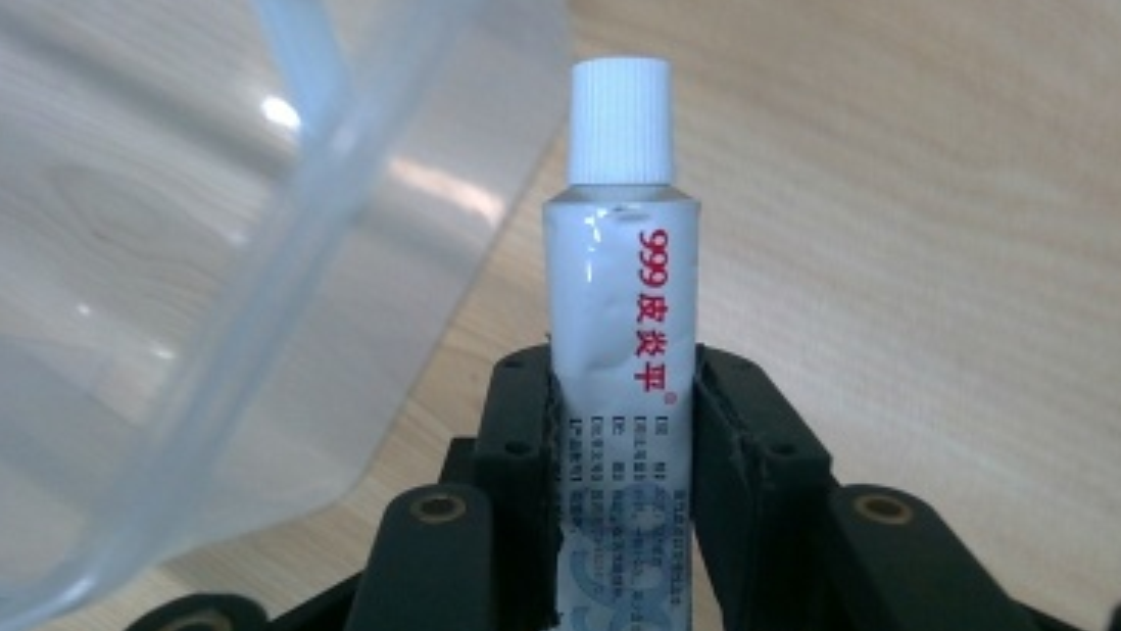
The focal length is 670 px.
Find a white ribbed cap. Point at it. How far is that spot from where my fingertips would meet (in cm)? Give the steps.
Where the fingertips would meet: at (618, 396), depth ≈ 11.2 cm
White ribbed cap: at (623, 145), depth ≈ 9.2 cm
Forward = object depth − fingertip depth = 9.2 − 11.2 = -2.0 cm
Right of the fingertips ≈ -0.1 cm
Down from the fingertips ≈ -3.6 cm
Total distance = √(forward² + right² + down²) = √((-2.0)² + (-0.1)² + (-3.6)²) = 4.1 cm
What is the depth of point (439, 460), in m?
0.198
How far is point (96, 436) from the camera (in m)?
0.210
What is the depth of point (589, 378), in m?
0.092
